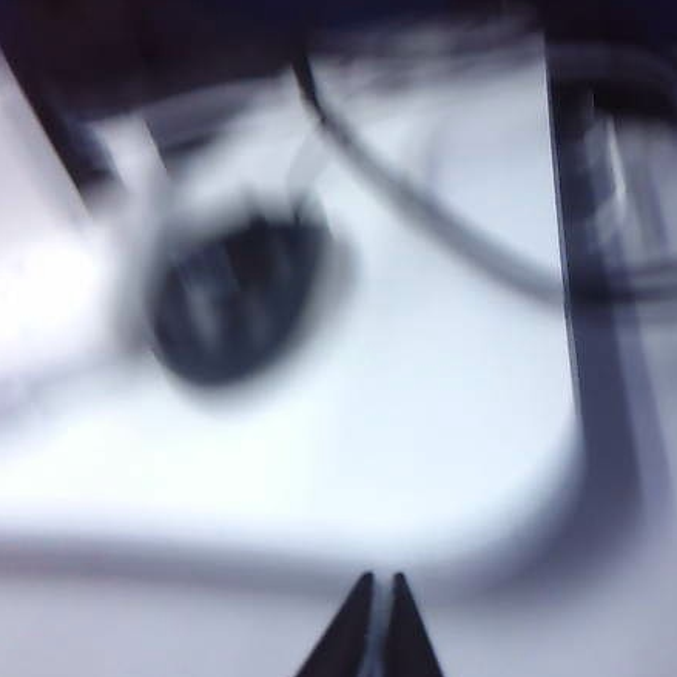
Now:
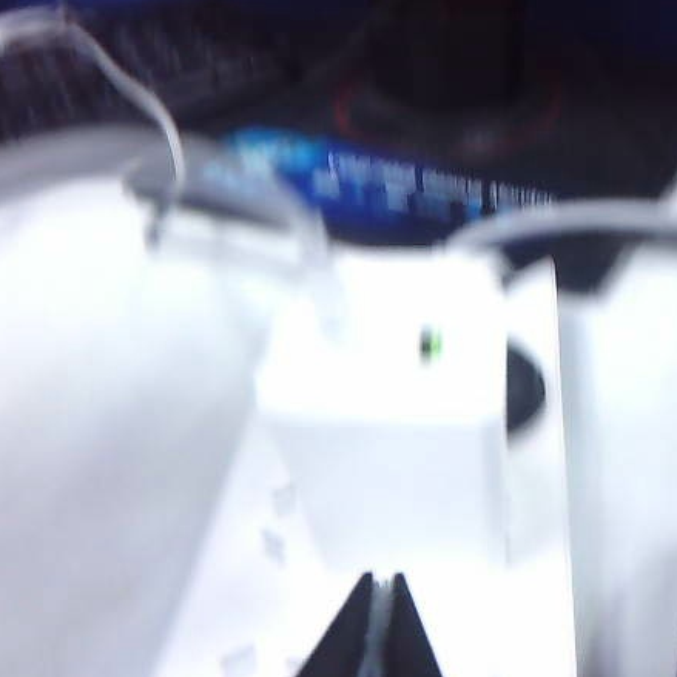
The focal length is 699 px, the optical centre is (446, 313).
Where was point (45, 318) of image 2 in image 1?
out of view
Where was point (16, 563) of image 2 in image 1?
out of view
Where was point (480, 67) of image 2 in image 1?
[121, 67]
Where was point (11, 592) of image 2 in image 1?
out of view
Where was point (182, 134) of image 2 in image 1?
out of view
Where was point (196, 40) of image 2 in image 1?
out of view
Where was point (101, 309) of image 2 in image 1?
out of view
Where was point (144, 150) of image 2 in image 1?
out of view
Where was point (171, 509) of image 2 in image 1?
out of view
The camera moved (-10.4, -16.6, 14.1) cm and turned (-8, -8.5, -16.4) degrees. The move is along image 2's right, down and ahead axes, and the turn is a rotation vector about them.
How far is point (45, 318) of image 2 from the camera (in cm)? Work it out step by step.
Same point in image 1: out of view, so can't triangulate
Depth by eye ≈ 28.8 cm
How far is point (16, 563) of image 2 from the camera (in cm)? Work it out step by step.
Same point in image 1: out of view, so can't triangulate
Depth by eye ≈ 20.8 cm
